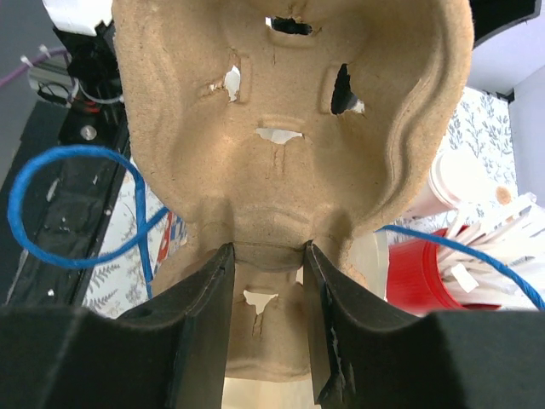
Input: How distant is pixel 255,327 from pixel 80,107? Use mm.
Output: 450
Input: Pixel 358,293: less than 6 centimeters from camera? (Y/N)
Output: N
